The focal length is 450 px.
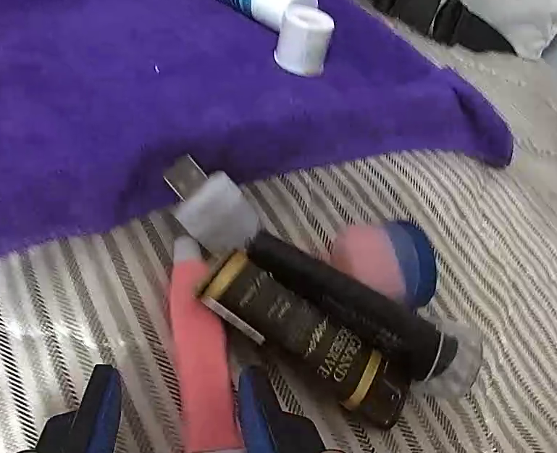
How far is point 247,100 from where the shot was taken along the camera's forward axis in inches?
8.61

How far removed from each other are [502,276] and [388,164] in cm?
7.8

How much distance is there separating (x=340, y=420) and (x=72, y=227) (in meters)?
0.11

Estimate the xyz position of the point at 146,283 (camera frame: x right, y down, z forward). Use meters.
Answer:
(-0.045, 0.020, 0.148)

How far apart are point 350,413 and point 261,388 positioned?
5.1 centimetres

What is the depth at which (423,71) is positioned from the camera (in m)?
0.23

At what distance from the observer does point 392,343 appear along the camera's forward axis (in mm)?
140

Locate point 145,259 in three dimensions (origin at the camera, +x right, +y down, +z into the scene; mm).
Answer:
(-47, 12, 153)

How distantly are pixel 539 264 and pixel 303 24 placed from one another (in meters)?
0.18

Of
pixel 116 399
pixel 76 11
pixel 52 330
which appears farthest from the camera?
pixel 76 11

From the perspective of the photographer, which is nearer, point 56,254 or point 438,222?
point 56,254

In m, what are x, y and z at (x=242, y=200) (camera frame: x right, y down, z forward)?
(-0.012, -0.009, 0.151)

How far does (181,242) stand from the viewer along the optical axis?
154mm

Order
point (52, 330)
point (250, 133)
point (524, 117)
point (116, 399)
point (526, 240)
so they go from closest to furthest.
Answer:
point (116, 399), point (52, 330), point (250, 133), point (526, 240), point (524, 117)

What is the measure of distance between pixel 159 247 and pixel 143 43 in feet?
0.46

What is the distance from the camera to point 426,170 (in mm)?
222

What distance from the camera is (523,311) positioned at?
184mm

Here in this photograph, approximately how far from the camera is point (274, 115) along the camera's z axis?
163mm

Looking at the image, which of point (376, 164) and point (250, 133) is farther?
point (376, 164)

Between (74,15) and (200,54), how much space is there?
3.69 inches

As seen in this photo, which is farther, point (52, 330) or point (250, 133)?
point (250, 133)

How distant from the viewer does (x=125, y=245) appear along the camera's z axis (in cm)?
15.4

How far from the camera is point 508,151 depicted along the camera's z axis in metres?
0.24
